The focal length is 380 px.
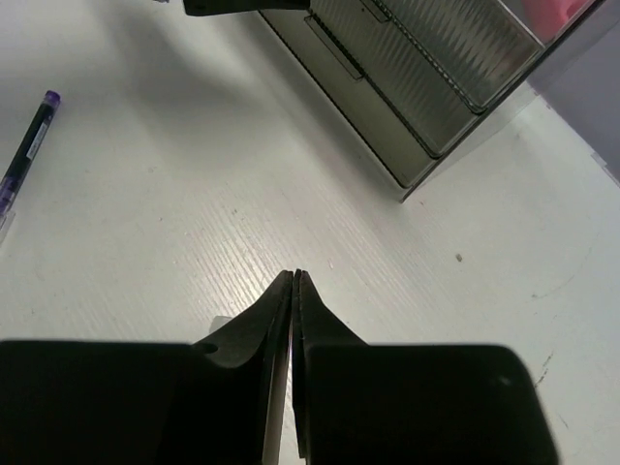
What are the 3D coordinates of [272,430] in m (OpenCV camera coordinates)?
(-0.008, 0.040, 0.079)

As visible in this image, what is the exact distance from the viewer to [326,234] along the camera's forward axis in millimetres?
297

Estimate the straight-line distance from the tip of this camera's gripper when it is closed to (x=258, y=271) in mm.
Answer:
129

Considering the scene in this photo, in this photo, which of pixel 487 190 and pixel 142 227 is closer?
pixel 142 227

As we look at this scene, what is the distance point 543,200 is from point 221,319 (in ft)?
1.04

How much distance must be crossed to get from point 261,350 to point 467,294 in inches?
10.56

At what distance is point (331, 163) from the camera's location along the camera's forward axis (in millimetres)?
322

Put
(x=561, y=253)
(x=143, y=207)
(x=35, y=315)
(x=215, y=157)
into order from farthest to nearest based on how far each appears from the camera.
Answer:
(x=561, y=253) > (x=215, y=157) > (x=143, y=207) > (x=35, y=315)

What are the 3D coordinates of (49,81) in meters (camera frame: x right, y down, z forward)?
(-0.203, -0.122, 0.292)

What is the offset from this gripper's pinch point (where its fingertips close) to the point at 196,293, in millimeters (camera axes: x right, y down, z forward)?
(-72, 21, 110)

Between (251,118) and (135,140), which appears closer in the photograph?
(135,140)

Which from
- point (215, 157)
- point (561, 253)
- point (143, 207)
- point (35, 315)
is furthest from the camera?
point (561, 253)

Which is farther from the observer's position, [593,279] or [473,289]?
[593,279]

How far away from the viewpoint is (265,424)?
0.214 ft

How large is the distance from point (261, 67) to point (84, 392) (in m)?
0.35

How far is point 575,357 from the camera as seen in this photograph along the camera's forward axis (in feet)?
1.00

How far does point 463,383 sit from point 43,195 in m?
0.31

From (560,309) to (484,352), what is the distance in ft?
1.15

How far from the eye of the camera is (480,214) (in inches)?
13.27

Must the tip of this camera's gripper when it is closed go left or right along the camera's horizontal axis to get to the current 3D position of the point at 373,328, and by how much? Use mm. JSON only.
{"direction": "right", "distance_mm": 53}

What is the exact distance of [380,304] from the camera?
286mm

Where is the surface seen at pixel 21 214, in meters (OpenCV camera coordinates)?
(-0.195, -0.016, 0.253)

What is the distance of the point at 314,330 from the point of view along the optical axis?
0.09 meters

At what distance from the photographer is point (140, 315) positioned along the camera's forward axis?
24.7 cm

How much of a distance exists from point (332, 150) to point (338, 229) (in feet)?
0.24

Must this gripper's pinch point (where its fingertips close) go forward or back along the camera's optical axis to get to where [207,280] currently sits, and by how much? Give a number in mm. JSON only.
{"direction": "forward", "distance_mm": 115}

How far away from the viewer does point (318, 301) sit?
0.11 meters
